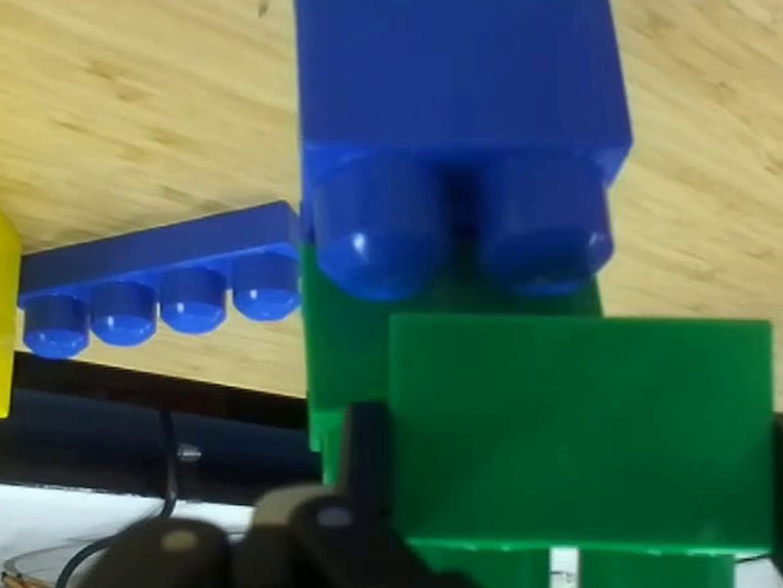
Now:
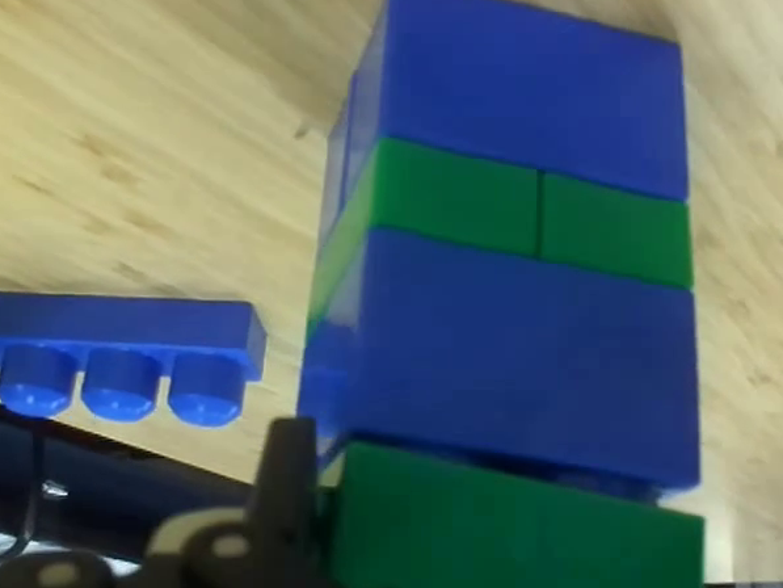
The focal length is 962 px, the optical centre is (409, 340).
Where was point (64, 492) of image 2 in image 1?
[198, 453]
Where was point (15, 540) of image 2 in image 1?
[163, 502]
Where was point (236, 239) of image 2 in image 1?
[249, 136]
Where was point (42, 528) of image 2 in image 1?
[185, 488]
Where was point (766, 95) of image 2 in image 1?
out of view
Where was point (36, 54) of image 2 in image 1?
out of view
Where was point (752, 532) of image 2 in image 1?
out of view
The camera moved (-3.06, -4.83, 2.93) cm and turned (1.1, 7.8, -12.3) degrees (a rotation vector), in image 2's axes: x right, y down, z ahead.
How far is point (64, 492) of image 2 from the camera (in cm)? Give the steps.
Match in image 1: (198, 453)
Lens distortion: small
With the camera's turn undone = (198, 453) rotated by (-1.1, -7.8, 12.3) degrees = (33, 413)
Shift in y = 413 - 492 = -79 px
Pixels from centre = 413 - 340 = 73 px
Depth = (focal length * move down - pixels from centre * move ahead) / shift = (962 * (-4.83) - 73 * 2.93) / (-79) = (-4646.46 - 213.89) / (-79) = -4860.35 / (-79) = 61.5 cm
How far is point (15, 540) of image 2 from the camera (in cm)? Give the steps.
Match in image 1: (163, 502)
Lens distortion: small
With the camera's turn undone = (163, 502) rotated by (-1.1, -7.8, 12.3) degrees = (-16, 456)
Shift in y = 456 - 540 = -84 px
Pixels from centre = 456 - 340 = 116 px
Depth = (focal length * move down - pixels from centre * move ahead) / shift = (962 * (-4.83) - 116 * 2.93) / (-84) = (-4646.46 - 339.88) / (-84) = -4986.34 / (-84) = 59.4 cm
